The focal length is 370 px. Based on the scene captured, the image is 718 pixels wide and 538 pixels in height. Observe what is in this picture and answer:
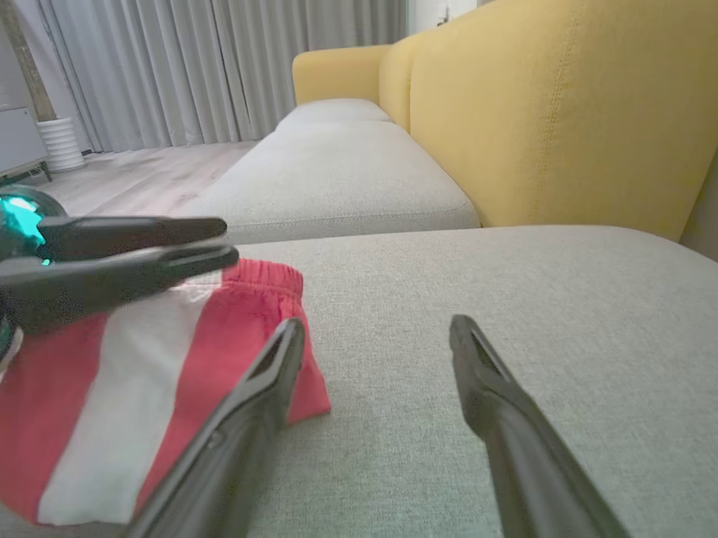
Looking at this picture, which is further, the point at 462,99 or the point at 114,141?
the point at 114,141

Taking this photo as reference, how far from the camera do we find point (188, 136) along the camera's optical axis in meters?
3.472

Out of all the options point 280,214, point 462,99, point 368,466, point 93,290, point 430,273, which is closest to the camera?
point 93,290

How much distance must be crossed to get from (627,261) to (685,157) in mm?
309

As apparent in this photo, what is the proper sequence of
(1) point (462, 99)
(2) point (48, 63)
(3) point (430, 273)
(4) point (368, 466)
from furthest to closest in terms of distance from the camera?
(2) point (48, 63) → (1) point (462, 99) → (3) point (430, 273) → (4) point (368, 466)

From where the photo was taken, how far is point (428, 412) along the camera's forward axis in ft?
0.684

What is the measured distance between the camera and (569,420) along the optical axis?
0.201m

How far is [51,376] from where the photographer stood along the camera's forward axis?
0.509 ft

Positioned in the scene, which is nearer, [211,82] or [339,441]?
[339,441]

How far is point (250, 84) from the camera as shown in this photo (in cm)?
333.1

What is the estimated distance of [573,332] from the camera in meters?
0.269

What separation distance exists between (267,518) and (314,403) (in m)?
0.061

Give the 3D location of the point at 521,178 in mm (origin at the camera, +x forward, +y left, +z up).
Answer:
(596, -262, 145)

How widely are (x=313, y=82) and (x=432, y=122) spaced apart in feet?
6.349

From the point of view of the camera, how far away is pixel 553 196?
56.8cm

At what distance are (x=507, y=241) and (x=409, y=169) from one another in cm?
43.9

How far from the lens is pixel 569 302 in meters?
0.304

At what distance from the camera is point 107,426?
0.486ft

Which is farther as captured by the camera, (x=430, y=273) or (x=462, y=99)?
(x=462, y=99)

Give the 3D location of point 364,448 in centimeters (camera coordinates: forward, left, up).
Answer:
(19.1, -0.3, -9.6)

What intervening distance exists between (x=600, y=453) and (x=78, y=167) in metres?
3.617

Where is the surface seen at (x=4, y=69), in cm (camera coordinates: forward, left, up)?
(263.0, 247.7, 139.5)

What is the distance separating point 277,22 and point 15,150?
2.099 meters
